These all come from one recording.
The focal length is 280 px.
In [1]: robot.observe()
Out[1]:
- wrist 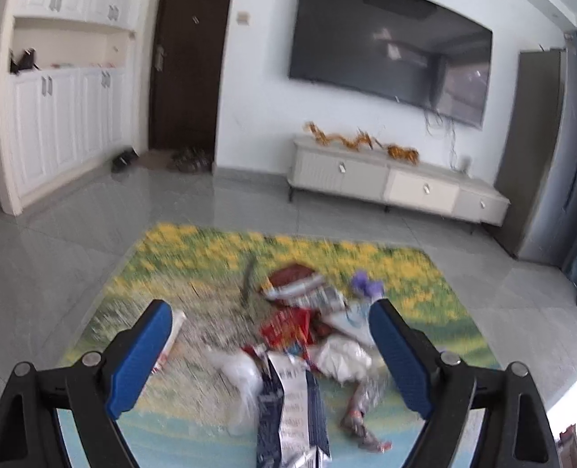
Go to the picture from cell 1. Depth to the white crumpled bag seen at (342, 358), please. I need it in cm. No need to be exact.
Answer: 28
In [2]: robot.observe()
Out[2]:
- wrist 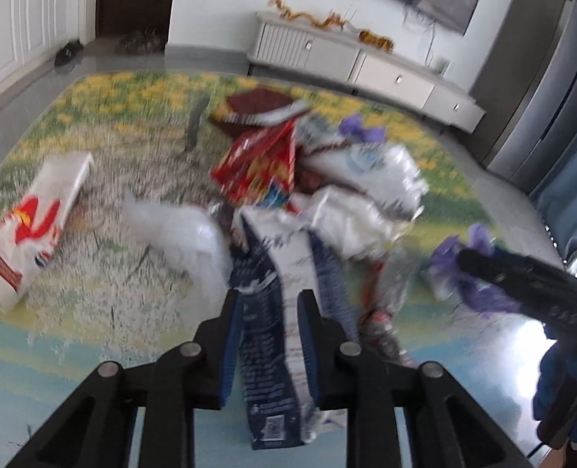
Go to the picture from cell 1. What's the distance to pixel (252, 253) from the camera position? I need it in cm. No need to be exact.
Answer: 48
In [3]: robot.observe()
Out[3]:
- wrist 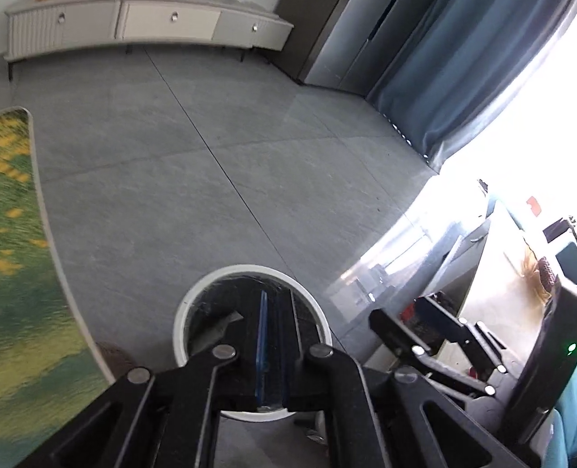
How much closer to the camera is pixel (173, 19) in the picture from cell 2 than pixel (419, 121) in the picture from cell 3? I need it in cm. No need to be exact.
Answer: 64
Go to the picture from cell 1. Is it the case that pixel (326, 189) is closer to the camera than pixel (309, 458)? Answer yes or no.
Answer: no
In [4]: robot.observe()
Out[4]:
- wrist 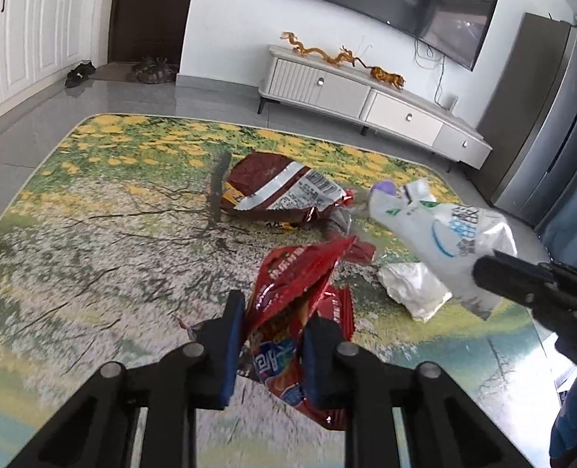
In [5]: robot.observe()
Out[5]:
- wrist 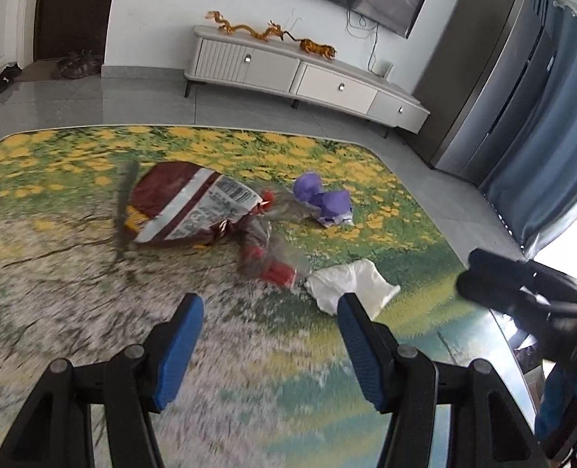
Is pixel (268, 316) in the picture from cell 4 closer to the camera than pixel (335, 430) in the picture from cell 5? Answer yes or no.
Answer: yes
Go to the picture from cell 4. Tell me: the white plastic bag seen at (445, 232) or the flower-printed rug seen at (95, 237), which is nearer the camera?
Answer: white plastic bag
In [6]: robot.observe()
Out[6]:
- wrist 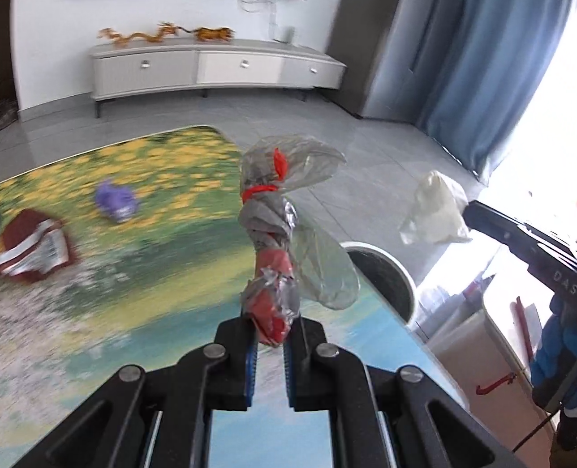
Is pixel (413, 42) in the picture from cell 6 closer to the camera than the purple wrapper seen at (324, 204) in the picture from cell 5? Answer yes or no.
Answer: no
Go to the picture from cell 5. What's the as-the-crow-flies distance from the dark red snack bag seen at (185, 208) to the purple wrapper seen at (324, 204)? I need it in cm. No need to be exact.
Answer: 12
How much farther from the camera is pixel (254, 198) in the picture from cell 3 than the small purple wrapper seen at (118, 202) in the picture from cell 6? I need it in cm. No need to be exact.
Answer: 67
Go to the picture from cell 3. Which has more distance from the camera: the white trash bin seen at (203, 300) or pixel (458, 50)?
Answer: pixel (458, 50)
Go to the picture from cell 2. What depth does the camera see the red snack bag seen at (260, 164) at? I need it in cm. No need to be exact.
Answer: 16
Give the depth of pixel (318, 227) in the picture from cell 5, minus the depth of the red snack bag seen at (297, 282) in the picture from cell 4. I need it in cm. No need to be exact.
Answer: 17
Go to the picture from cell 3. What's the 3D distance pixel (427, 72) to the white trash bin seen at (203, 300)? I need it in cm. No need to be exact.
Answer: 227
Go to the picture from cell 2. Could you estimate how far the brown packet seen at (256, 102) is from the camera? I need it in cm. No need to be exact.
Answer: 23
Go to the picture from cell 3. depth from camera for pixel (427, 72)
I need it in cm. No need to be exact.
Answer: 171
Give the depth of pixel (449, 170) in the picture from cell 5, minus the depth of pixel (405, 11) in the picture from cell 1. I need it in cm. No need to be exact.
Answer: 66
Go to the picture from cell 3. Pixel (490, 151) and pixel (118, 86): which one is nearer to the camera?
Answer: pixel (118, 86)
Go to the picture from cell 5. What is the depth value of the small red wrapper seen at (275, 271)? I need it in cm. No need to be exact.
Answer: 18
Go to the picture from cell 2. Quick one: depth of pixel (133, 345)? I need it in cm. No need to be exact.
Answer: 12
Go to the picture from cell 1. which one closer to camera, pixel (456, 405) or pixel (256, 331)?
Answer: pixel (456, 405)
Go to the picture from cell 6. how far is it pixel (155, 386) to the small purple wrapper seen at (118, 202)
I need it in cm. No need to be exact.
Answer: 24
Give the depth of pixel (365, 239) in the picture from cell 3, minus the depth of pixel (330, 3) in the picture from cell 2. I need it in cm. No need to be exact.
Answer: -22
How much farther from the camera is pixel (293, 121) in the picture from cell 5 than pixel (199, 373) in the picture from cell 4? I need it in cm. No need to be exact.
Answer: 153
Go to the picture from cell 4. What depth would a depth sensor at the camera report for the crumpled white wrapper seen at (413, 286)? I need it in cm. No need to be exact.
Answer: 21
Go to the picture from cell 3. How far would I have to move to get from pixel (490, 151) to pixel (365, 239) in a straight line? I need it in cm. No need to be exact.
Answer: 168
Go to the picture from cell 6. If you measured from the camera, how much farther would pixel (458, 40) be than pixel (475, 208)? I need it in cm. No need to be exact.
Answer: 146
